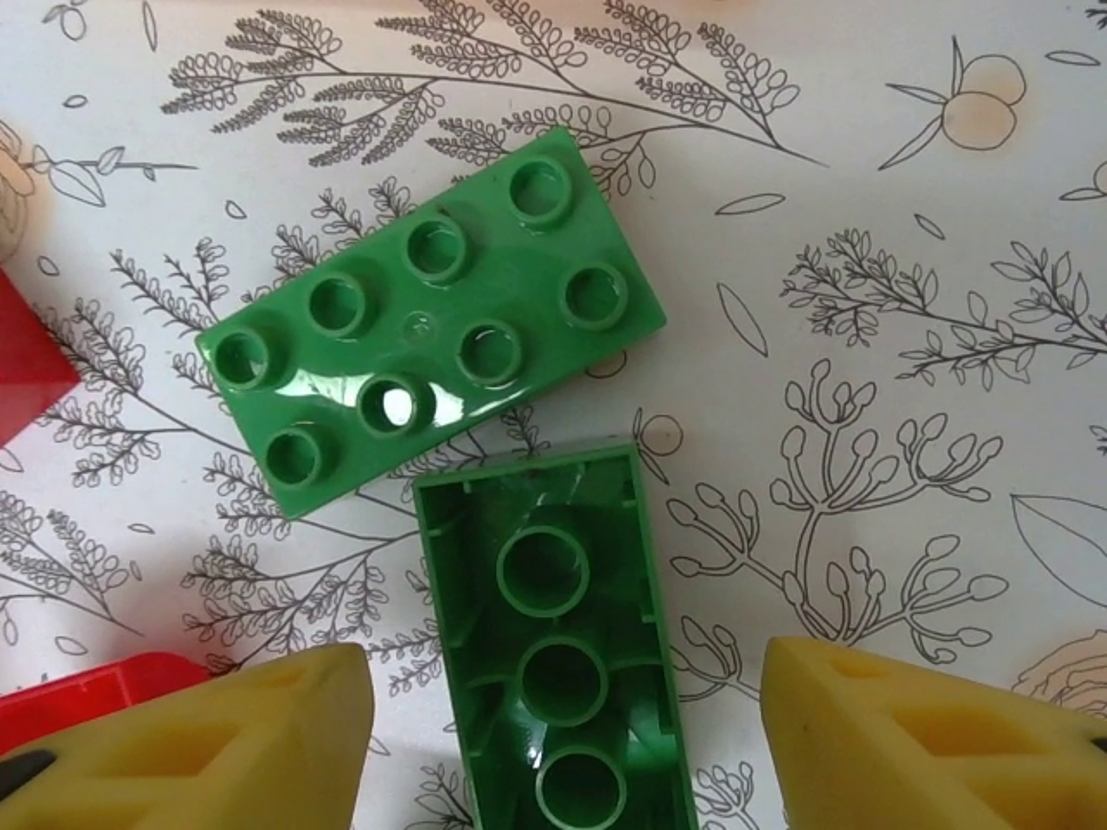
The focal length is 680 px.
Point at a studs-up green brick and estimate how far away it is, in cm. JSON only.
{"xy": [435, 320], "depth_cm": 9.5}
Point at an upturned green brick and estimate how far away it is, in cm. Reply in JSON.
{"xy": [557, 675], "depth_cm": 10.4}
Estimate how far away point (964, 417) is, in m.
0.11
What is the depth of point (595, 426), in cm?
11.4
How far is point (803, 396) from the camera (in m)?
0.11
